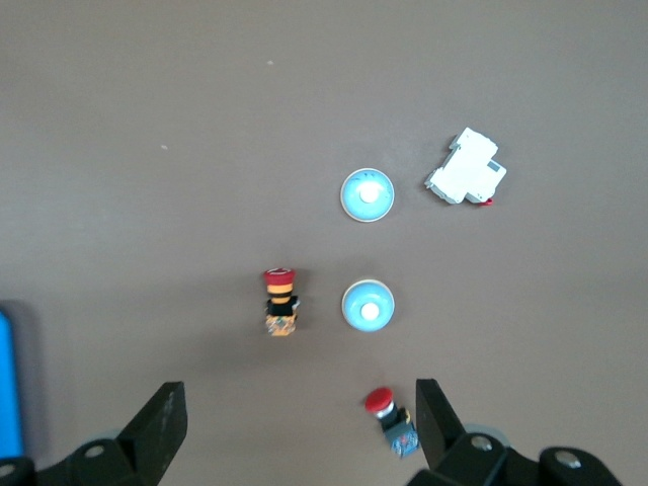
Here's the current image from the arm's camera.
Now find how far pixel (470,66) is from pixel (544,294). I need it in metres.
0.289 metres
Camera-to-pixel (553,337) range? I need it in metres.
0.480 metres
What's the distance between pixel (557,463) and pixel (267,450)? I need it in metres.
0.483 metres
